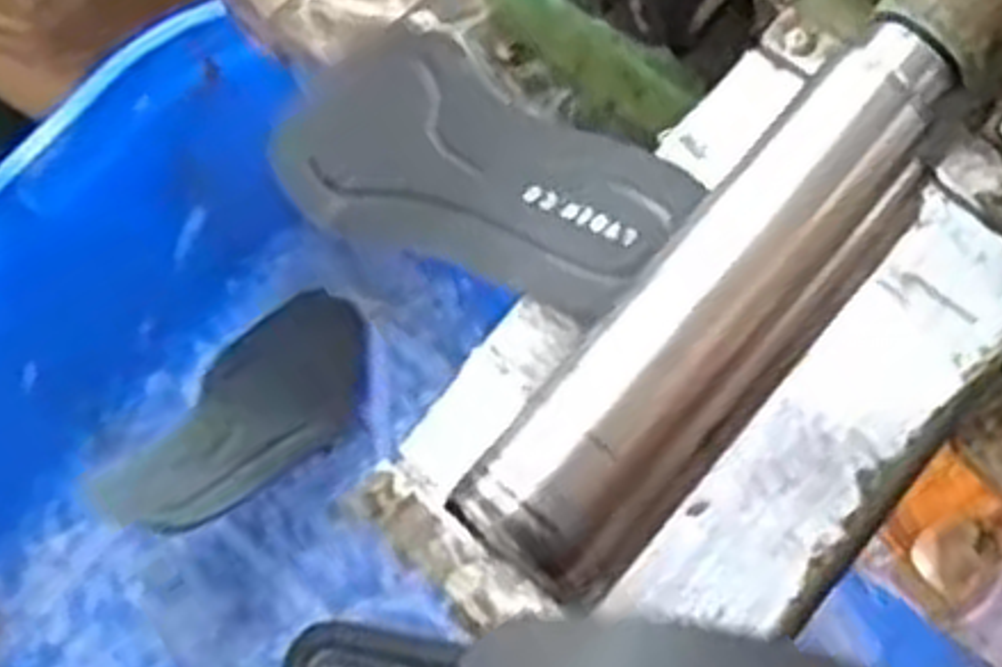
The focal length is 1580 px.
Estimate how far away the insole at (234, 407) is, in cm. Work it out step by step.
Edge pixels: (107, 518), (361, 313)
Real size ~ 17.9 cm
Size in the image = sqrt((361 - 107)**2 + (518 - 313)**2) = 326 px
Distance = focal length * real size / size in the image = 1580 * 17.9 / 326 = 86.8 cm
